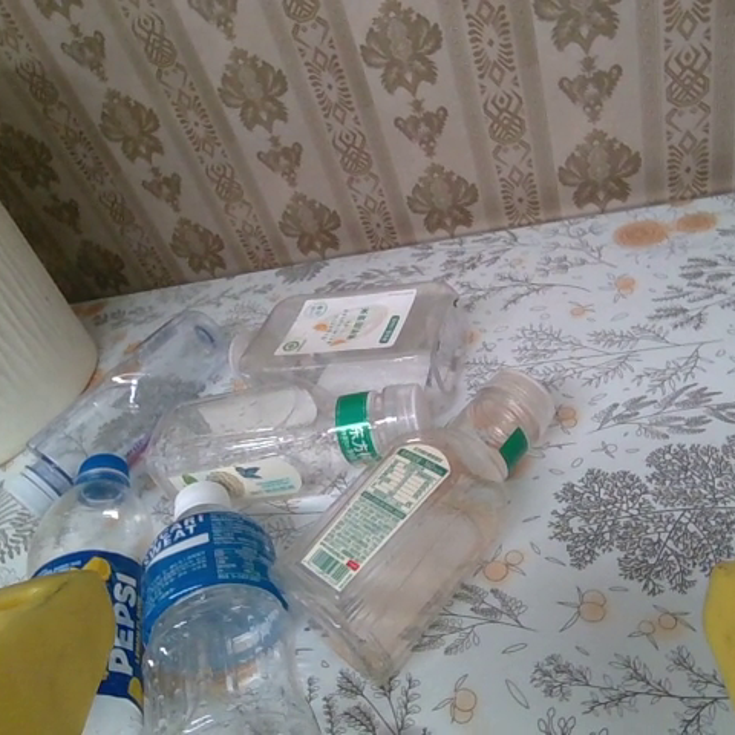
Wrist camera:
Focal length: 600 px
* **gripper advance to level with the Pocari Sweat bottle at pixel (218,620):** 11 centimetres.
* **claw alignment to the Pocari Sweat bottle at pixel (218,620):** Left by 8 centimetres / down by 13 centimetres.
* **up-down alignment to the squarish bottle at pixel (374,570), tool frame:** Down by 11 centimetres.
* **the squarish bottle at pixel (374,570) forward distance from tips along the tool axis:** 12 centimetres.
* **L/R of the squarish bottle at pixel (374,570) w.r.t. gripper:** Left.
